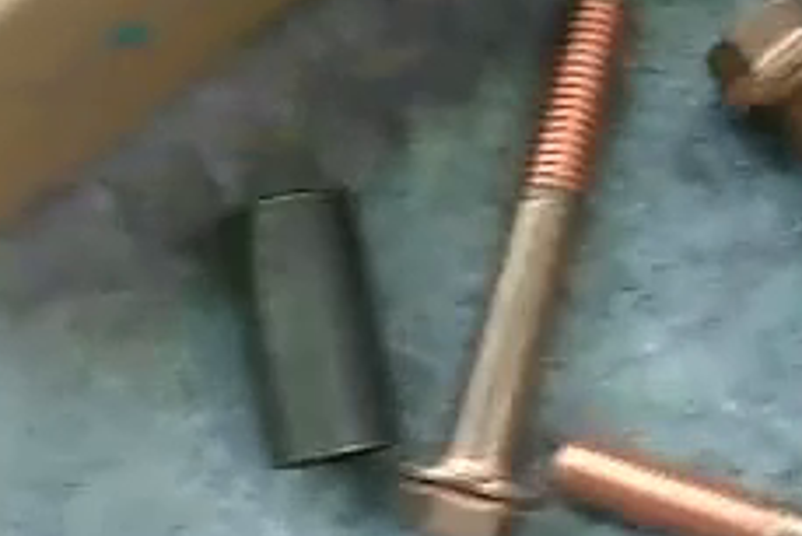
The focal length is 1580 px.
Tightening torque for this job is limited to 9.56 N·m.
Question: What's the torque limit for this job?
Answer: 9.56 N·m

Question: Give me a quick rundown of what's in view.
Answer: A dark cylindrical piece lies left of a long bolt with a reddish threaded end. Another reddish threaded rod comes in at the bottom right, and a brownish part is cut off at the top right. A tan object with a small green mark fills the top left corner.

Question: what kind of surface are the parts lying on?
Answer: mottled blue-grey surface

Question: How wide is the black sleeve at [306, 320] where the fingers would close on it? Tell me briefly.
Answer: The true width of the black sleeve at [306, 320] is 0.6 in.

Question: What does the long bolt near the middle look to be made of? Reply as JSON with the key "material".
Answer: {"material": "metal"}

